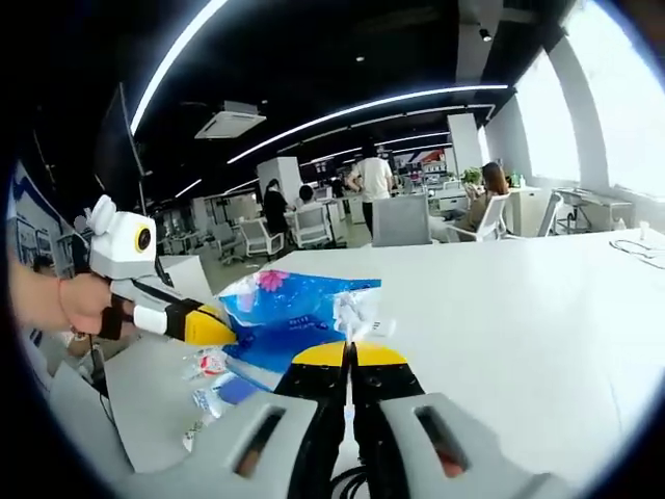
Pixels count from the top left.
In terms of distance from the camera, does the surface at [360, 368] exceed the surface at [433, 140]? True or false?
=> False
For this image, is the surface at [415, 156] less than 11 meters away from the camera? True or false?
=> True
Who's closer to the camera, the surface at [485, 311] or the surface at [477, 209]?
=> The surface at [485, 311]
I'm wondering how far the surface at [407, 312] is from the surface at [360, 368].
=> ~0.46 meters
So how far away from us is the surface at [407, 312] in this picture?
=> ~0.50 meters
